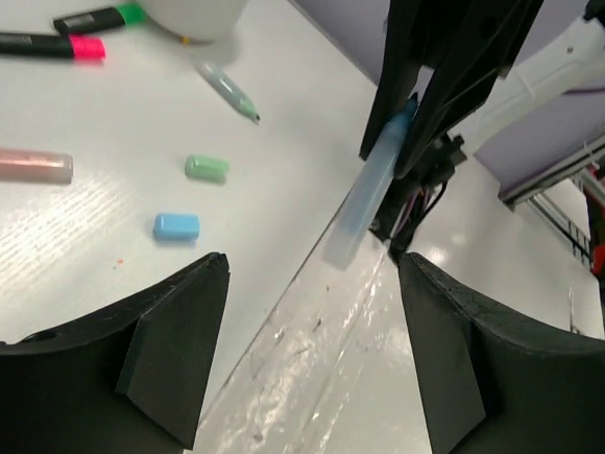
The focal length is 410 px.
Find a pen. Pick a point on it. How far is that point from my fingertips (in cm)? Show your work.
Where the fingertips would meet: pixel (312, 259), depth ≈ 14.9 cm
Pen: pixel (211, 72), depth ≈ 53.4 cm
Ahead = object depth − fingertip depth = 53.4 − 14.9 = 38.5 cm
Right of the fingertips ≈ -14.8 cm
Down from the fingertips ≈ -20.3 cm
Total distance = √(ahead² + right² + down²) = √(38.5² + (-14.8)² + (-20.3)²) = 46.0 cm
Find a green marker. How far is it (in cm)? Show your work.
Location: (109, 18)
Edges: (55, 29), (143, 11)
Apparent span = √((143 − 55)² + (29 − 11)²) = 90 px
Physical span ≈ 10.7 cm
Depth = focal length × physical span ÷ apparent span = 410 × 10.7 ÷ 90 = 48.7 cm
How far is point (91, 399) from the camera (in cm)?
6.5
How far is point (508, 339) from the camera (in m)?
0.067
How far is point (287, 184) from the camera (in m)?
0.526
